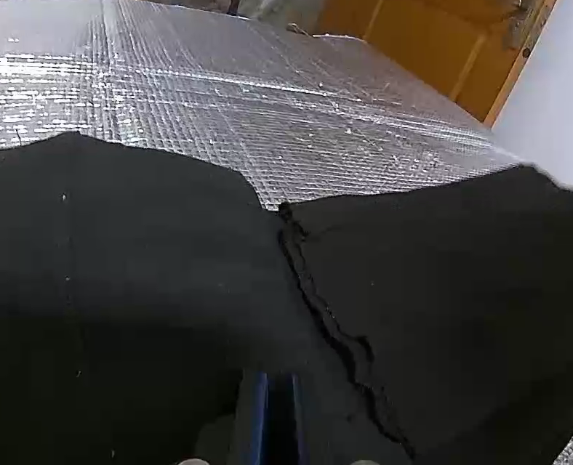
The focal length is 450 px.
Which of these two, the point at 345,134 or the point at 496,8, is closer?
the point at 345,134

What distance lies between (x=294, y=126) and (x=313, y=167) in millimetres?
58

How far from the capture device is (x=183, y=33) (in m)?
0.454

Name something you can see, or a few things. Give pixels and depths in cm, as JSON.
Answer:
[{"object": "silver quilted table", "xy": [113, 77], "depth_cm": 30.7}, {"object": "black garment", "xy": [11, 309], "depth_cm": 11.1}]

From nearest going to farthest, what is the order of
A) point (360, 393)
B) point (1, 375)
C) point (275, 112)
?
point (1, 375), point (360, 393), point (275, 112)

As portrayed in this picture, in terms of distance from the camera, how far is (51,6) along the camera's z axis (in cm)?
44.5

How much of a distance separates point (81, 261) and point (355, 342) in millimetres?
94

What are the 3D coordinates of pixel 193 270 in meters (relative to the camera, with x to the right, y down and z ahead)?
(-0.031, 0.013, 0.147)

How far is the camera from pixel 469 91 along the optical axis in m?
1.083

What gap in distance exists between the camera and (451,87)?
44.96 inches

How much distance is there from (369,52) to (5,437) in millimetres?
719

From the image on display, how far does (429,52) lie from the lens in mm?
1207

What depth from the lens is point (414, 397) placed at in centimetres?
13.7

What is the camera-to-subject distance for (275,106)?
13.67 inches

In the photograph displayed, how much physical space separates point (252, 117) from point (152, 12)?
31.2 centimetres

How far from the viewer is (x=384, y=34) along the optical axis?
140.0 cm

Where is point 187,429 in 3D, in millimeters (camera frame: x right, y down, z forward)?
(-26, 51, 107)

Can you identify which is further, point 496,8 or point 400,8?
point 400,8
